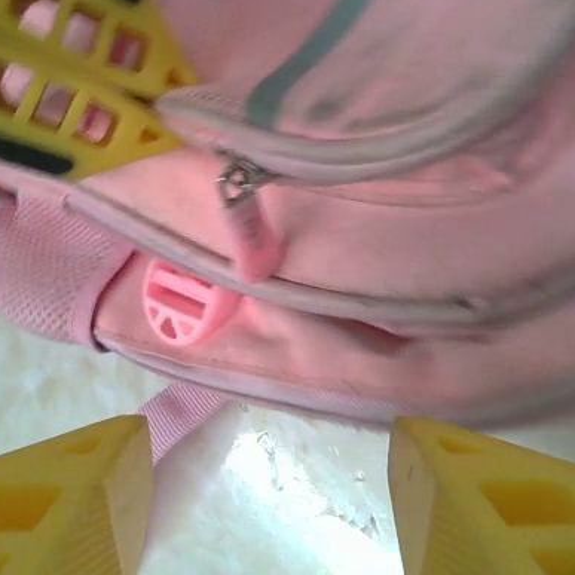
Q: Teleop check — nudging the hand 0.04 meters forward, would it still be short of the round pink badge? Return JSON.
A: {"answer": true}
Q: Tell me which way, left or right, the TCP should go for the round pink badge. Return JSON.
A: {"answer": "left"}
